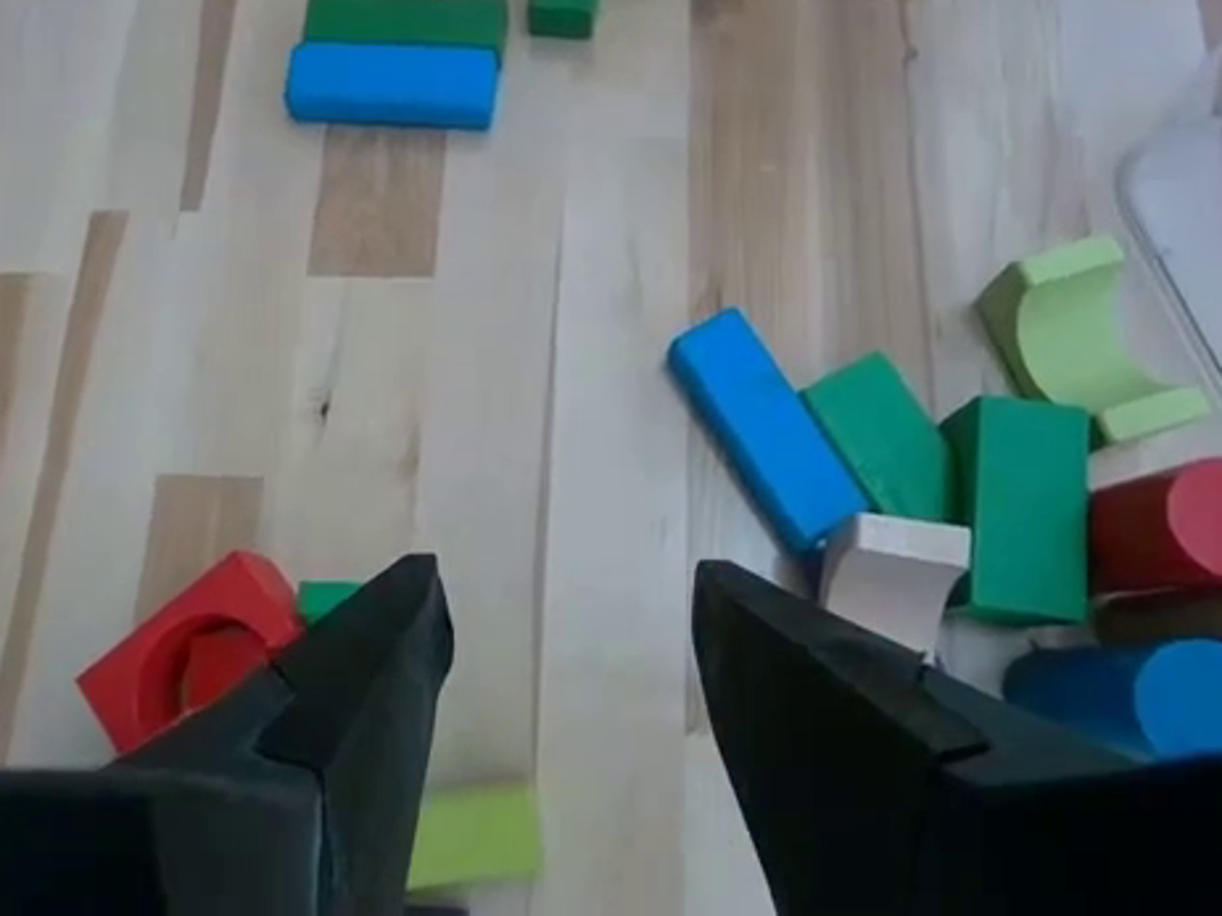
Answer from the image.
Input: Can u tell how long the blue bar @ (413, 85) is
Roughly is fine.
Output: close to 8 cm
Input: Determine the physical width of the blue bar @ (413, 85). Roughly is fine.
Output: Looks like 3 cm.
Input: The red cylinder @ (1199, 523) or the blue bar @ (413, 85): which one is nearer the camera?
Output: The red cylinder, I think.
